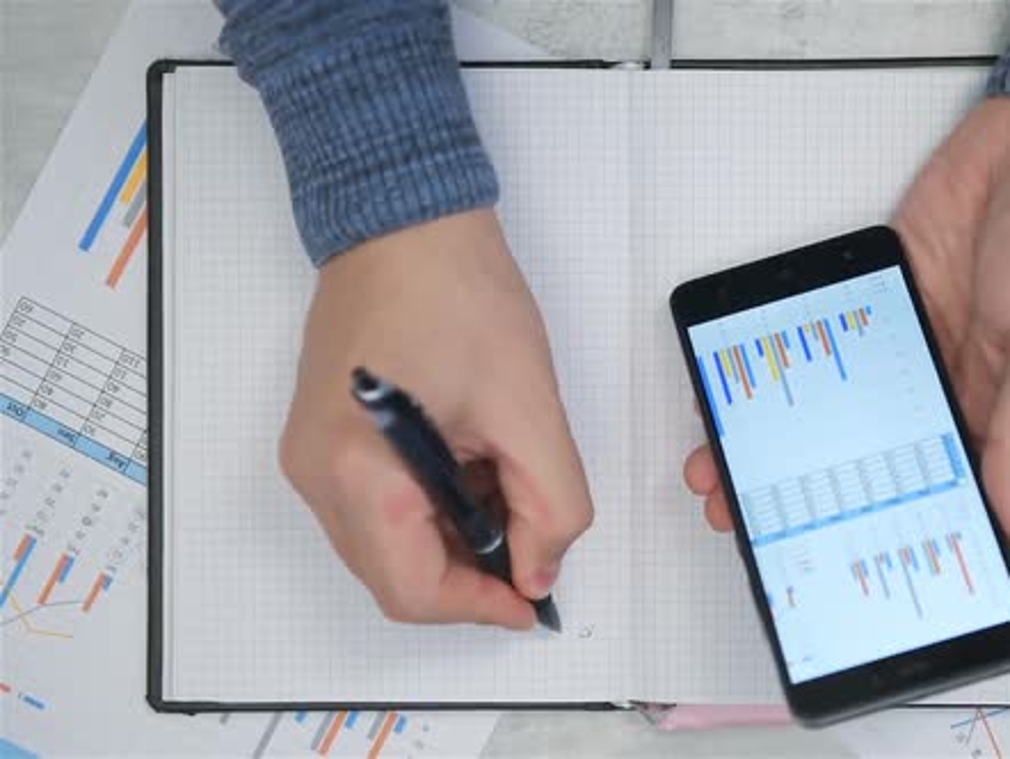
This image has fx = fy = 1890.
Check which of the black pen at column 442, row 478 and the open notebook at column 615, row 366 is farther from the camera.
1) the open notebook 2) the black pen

1

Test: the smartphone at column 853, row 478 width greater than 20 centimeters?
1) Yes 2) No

2

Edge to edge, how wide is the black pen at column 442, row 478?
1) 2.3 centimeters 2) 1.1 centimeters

2

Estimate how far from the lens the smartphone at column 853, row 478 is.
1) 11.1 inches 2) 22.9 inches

2

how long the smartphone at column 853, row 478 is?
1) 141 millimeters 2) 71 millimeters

1

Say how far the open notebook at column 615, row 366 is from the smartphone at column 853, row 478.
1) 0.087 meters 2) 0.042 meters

1

